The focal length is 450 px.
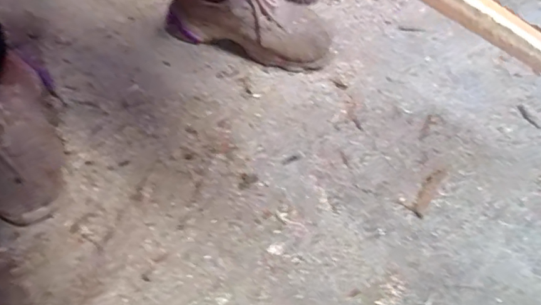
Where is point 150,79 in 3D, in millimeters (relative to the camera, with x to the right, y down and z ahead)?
(-148, -90, 570)

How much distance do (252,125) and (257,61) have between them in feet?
0.307

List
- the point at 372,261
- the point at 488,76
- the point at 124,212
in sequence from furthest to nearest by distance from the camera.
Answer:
the point at 488,76
the point at 124,212
the point at 372,261

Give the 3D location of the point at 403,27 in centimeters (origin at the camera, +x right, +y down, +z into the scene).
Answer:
(17.4, -16.3, 59.1)

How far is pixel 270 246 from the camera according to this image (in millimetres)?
444

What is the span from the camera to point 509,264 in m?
0.411

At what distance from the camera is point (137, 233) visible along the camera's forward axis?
45.6cm

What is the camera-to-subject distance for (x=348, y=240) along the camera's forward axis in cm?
44.0

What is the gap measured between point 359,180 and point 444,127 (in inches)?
4.64

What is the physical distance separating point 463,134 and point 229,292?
0.302m

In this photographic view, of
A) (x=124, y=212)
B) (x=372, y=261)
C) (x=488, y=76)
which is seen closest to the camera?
(x=372, y=261)

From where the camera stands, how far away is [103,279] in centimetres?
43.3

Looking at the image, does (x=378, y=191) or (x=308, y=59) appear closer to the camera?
(x=378, y=191)

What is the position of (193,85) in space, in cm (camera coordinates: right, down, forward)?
(-9.4, -8.2, 56.0)

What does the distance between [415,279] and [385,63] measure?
27.2 cm

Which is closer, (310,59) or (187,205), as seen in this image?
(187,205)

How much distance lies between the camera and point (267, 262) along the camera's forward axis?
17.11 inches

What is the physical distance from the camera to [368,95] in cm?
53.4

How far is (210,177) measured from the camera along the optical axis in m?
0.491

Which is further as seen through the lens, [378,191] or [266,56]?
[266,56]

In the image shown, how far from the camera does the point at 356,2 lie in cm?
61.6

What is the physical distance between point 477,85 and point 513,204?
6.18 inches

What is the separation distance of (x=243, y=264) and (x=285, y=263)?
4.0cm
